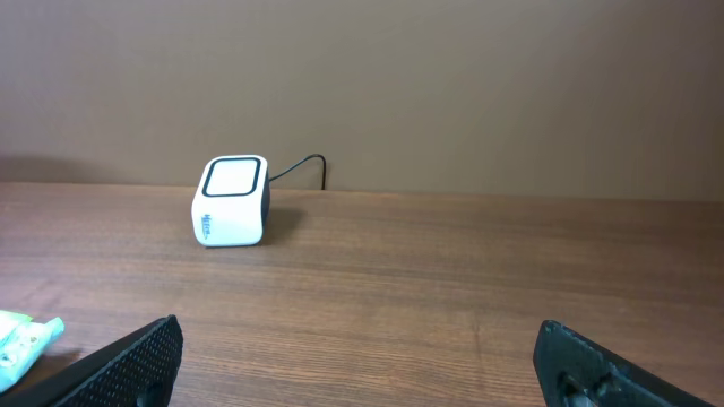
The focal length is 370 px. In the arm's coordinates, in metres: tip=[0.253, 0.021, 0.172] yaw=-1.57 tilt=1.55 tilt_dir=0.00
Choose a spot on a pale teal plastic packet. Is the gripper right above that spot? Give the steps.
Pale teal plastic packet: at (26, 337)
Going straight down, the gripper lands: below the image
Offset right in the image ≈ -0.281 m
Offset up in the image ≈ 0.152 m
Image right, in the arm's axes = (cos(yaw), sin(yaw)) = (cos(-1.57), sin(-1.57)) = (0.001, -1.000)
Image up, in the arm's axes = (-sin(yaw), cos(yaw)) = (1.000, 0.001)
Move = offset right * image right + offset up * image up = -0.281 * (0.001, -1.000) + 0.152 * (1.000, 0.001) = (0.152, 0.281) m
New position = tip + move = (0.253, 0.021) + (0.152, 0.281) = (0.405, 0.302) m
Length of the move = sqrt(0.152^2 + 0.281^2) = 0.319 m
Lined up (within 0.02 m)? 0.319 >= 0.02, so no
